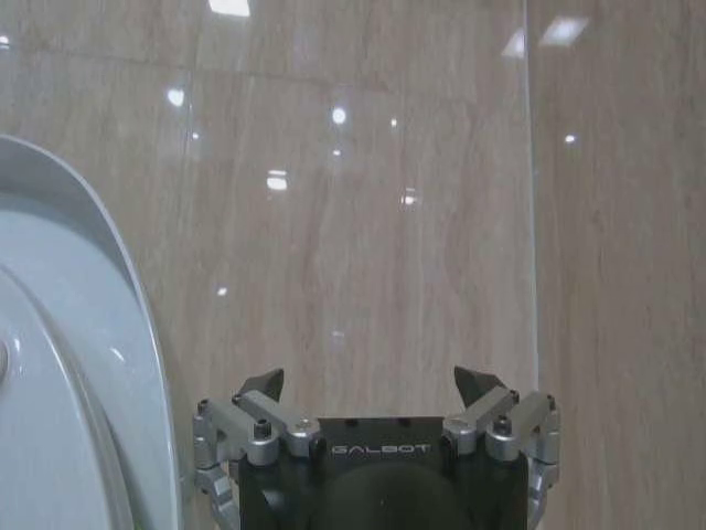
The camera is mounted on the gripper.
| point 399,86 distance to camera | 49.7 cm |
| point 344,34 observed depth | 50.2 cm |
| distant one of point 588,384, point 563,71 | point 563,71 |
